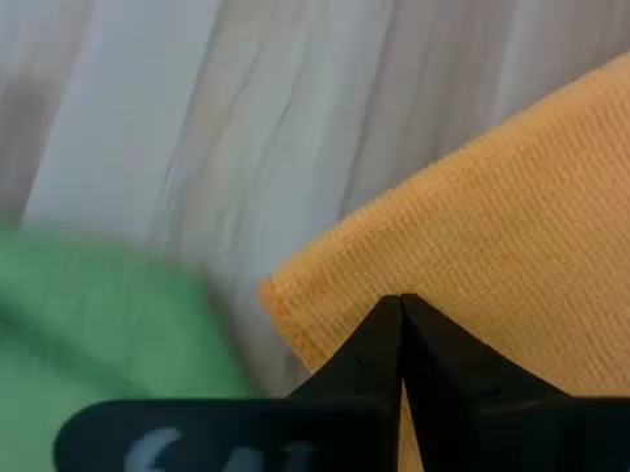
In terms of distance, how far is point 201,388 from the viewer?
10.4cm

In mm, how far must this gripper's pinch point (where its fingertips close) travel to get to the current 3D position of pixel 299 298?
26

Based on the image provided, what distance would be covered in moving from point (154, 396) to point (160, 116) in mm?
75

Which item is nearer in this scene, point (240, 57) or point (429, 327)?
point (429, 327)

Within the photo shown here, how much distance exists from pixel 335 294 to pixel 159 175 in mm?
61

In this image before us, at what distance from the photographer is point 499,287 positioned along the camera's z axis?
0.095 metres

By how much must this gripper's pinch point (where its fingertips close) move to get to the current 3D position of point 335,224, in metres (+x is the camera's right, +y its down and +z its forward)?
(-0.016, -0.023, 0.001)

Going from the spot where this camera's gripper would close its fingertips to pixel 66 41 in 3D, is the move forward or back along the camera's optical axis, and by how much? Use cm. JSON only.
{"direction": "forward", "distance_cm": 2.7}

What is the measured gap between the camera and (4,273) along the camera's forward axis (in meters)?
0.113

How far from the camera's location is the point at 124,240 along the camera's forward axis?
0.403ft

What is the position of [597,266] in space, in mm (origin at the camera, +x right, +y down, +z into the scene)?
(65, 7, 91)

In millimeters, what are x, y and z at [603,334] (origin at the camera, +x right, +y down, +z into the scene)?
(65, 23, 89)

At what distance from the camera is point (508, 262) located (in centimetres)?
9.5

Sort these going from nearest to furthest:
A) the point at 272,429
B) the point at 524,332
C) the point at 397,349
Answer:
the point at 272,429 < the point at 397,349 < the point at 524,332

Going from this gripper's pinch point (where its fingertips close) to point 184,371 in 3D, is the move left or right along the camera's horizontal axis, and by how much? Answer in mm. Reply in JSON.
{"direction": "left", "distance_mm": 52}

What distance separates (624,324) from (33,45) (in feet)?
0.591

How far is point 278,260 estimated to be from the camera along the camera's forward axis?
0.365 ft

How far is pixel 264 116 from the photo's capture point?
0.117m

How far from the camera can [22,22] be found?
140 millimetres

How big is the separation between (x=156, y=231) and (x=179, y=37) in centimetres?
5.6

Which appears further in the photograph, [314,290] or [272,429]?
[314,290]

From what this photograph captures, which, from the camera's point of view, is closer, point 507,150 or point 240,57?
point 507,150

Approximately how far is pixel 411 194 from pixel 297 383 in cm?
5.4

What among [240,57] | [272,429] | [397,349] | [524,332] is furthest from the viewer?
[240,57]

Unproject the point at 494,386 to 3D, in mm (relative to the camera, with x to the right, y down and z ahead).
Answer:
(26, 22, 58)

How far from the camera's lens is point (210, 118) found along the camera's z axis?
0.396 ft
